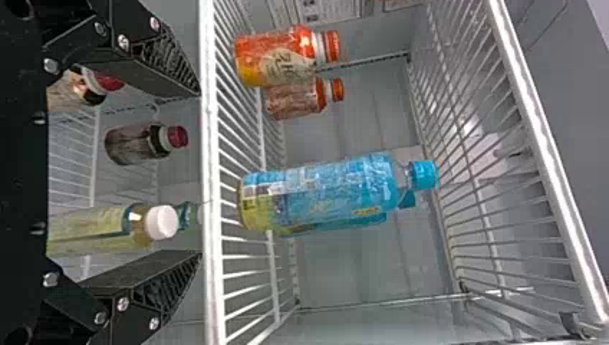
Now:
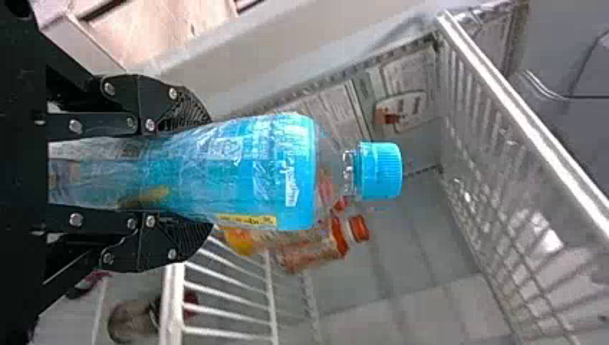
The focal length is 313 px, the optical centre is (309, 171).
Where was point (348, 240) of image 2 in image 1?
[327, 98]
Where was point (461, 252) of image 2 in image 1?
[409, 128]
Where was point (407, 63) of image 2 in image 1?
out of view
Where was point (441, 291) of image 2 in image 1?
[387, 154]
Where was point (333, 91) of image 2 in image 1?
out of view
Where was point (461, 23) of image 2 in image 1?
out of view
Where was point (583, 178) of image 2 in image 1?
[513, 41]
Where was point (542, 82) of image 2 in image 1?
out of view
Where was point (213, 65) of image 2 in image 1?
out of view
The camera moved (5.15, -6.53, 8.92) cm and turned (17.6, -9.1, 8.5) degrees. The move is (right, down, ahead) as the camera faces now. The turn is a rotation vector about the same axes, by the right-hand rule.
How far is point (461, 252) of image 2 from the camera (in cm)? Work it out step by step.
In image 1: (409, 128)
Lens distortion: small
With the camera's turn undone = (409, 128) rotated by (-17.6, 9.1, -8.5) degrees = (466, 206)
Disparity in y = 206 - 252 = -46 px
Pixels from centre = 206 - 171 = 35 px
Depth = (focal length * move down - pixels from centre * move ahead) / disparity = (313 * (-6.53) - 35 * 8.92) / (-46) = (-2043.89 - 312.2) / (-46) = -2356.09 / (-46) = 51.2 cm
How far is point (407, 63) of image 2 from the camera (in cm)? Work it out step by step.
In image 1: out of view, so can't triangulate
Depth by eye ≈ 36.1 cm
